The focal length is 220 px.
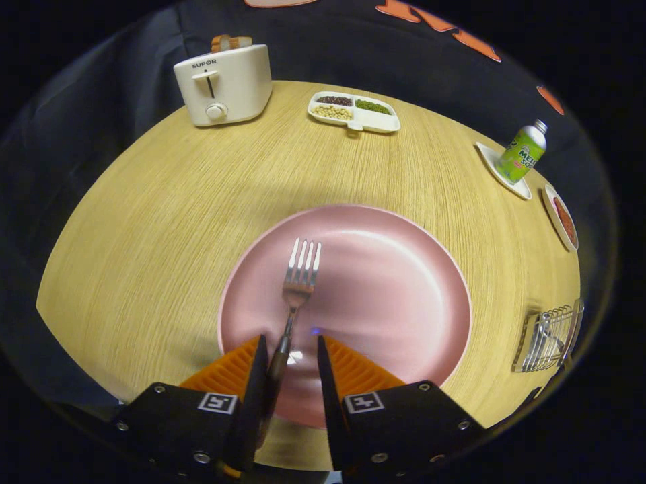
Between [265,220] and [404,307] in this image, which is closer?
[404,307]

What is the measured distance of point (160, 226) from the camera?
0.20m

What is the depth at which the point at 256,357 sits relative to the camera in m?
0.11

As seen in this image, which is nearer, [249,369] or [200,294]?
[249,369]

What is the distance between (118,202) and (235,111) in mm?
238

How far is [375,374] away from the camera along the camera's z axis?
0.296 feet

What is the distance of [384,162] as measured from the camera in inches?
11.02

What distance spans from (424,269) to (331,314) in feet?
0.33

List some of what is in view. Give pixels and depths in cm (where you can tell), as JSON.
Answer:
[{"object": "wooden table", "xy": [161, 235], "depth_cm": 19.3}, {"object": "pink plate", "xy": [409, 269], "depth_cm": 19.4}, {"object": "wire cutlery holder", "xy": [550, 333]}, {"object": "toaster", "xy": [224, 84]}, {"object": "divided dish", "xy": [355, 111], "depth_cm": 32.4}, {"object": "green bottle", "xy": [520, 154]}]

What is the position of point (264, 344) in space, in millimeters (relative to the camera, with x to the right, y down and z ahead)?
(-37, 78, 128)

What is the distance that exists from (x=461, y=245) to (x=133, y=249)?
380mm

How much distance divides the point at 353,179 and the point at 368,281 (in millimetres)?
142

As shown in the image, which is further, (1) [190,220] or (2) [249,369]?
(1) [190,220]

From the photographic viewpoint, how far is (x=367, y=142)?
0.30 meters

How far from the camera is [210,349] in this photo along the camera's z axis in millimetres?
147

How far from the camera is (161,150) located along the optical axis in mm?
262

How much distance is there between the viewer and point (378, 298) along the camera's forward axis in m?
0.18

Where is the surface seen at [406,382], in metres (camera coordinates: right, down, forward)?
(0.078, 0.135, 0.143)
